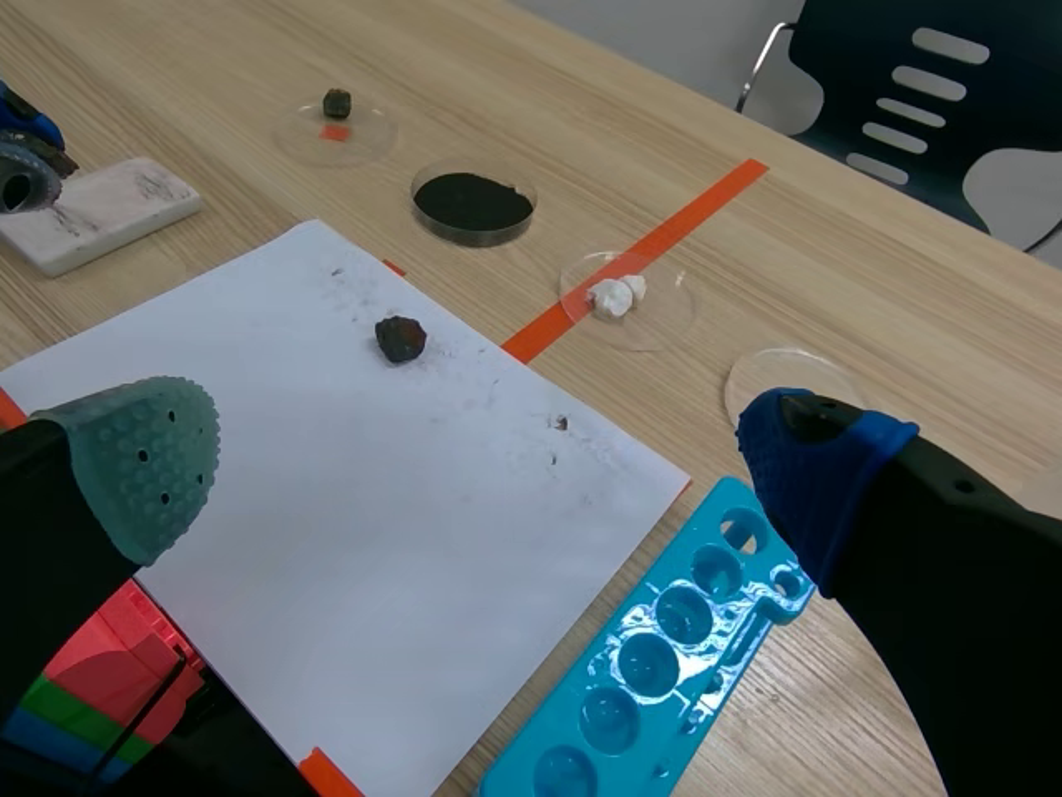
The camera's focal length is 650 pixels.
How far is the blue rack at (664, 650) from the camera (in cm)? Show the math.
True size ~ 5.5 cm
Edges: (601, 631), (712, 720)
Size in the image = sqrt((712 - 601)**2 + (720 - 631)**2) = 142 px
Distance from the camera = focal length * true size / size in the image = 650 * 5.5 / 142 = 25.2 cm
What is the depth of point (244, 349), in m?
0.354
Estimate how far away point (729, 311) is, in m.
0.427
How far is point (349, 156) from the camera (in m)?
0.479
